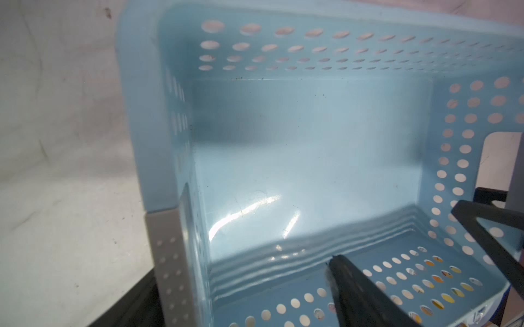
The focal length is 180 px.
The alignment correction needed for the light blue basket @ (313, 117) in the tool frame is 0.052 metres right and 0.046 metres up.
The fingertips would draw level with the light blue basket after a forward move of 0.104 metres.
